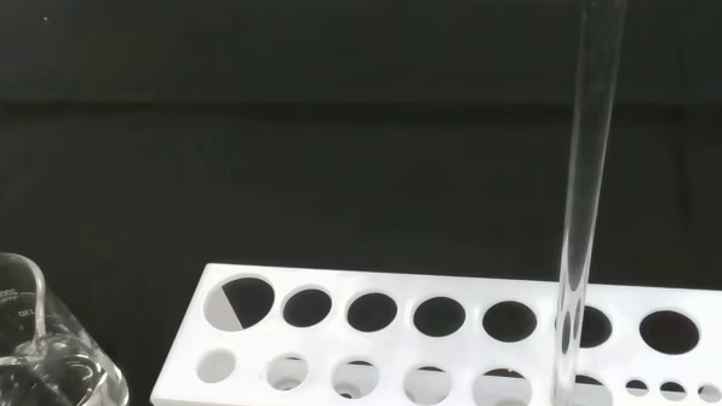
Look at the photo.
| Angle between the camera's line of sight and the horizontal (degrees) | 44 degrees |
